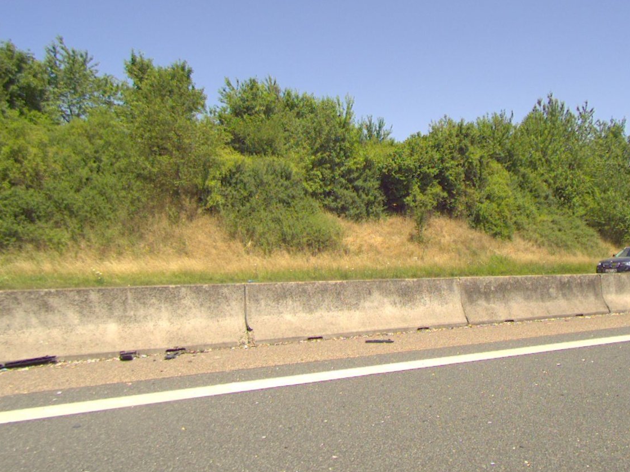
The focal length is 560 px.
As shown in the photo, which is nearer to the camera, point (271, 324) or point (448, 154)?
point (271, 324)

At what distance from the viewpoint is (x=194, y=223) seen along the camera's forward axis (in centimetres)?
3096

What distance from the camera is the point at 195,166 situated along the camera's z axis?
104ft

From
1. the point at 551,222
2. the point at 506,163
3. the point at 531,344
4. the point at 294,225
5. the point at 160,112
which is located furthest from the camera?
the point at 506,163

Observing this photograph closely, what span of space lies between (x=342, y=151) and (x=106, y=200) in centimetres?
1727

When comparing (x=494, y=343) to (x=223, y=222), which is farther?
(x=223, y=222)

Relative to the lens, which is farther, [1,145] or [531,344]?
[1,145]

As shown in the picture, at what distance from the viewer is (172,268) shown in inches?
960

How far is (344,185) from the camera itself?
38.2m

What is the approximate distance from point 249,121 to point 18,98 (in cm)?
1412

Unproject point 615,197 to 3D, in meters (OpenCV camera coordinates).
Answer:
(27.31, -3.32, 49.98)

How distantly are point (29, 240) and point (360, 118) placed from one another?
76.2 ft

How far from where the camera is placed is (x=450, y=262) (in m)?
32.8

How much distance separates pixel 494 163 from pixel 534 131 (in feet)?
24.3

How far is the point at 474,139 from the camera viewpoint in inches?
2060

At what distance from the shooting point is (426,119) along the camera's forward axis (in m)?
45.5

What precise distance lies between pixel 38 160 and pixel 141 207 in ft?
17.3

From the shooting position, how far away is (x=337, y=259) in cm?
3035

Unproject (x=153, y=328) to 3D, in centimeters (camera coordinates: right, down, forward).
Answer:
(-203, 111, 702)

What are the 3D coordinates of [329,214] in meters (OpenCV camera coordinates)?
(0.93, -1.32, 34.95)

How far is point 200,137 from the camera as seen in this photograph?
32.4m

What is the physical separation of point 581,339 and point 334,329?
3.55 meters

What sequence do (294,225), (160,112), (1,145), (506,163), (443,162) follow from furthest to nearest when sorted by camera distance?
(506,163) → (443,162) → (294,225) → (160,112) → (1,145)
